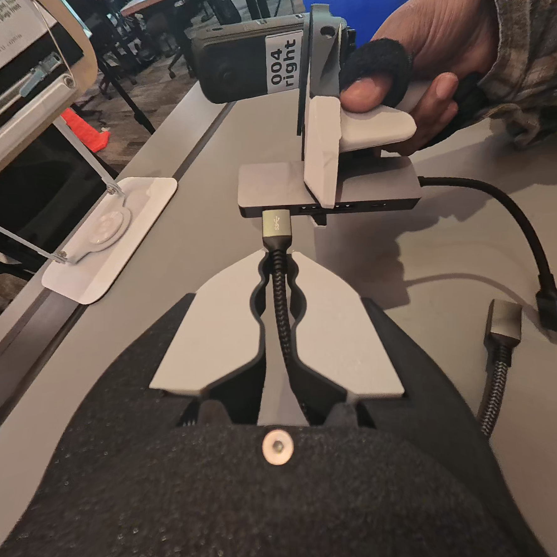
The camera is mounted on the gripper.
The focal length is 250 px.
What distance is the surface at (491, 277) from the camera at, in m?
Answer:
About 0.190 m.
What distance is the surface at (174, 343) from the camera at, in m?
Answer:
About 0.075 m.
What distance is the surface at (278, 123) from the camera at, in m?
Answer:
About 0.388 m.
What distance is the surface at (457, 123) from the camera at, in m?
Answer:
About 0.174 m.
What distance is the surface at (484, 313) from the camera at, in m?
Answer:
About 0.181 m.
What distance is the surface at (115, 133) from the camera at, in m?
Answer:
About 2.734 m.
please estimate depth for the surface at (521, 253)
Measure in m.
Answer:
About 0.190 m.
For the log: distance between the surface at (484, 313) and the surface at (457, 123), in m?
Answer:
About 0.135 m.
